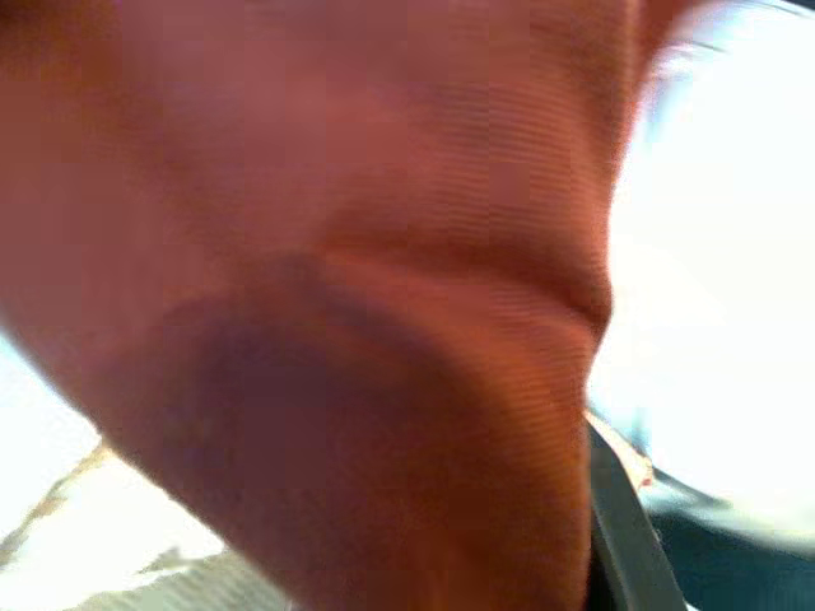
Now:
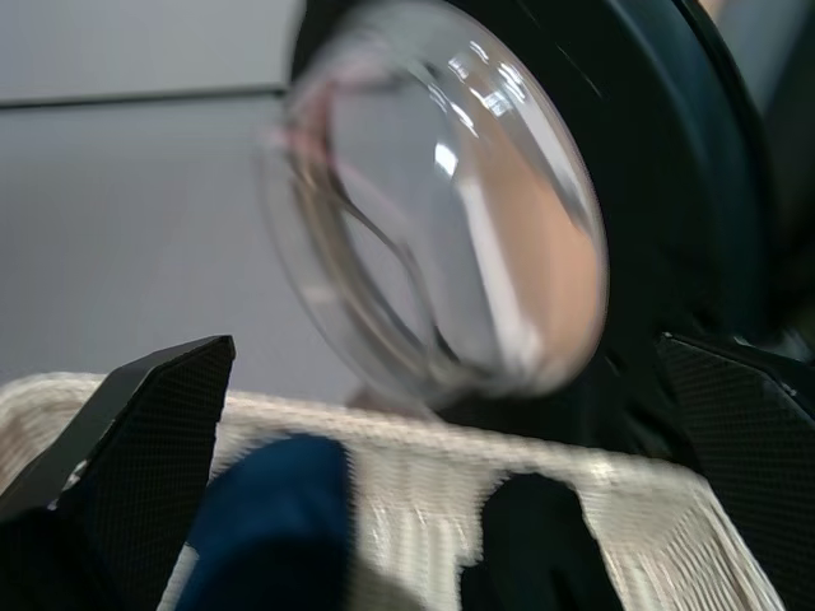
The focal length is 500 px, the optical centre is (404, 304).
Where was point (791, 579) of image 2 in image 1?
on the gripper
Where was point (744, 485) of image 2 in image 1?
on the gripper
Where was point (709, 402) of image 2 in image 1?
on the gripper
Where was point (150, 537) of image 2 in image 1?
on the gripper
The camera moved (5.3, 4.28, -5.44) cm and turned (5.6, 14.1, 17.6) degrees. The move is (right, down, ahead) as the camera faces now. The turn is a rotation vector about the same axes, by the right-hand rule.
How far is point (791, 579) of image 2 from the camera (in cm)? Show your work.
Match in image 1: it moves with the camera, so can't triangulate
Estimated depth ≈ 7.3 cm
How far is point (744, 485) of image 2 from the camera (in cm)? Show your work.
Match in image 1: it moves with the camera, so can't triangulate
Estimated depth ≈ 8.4 cm
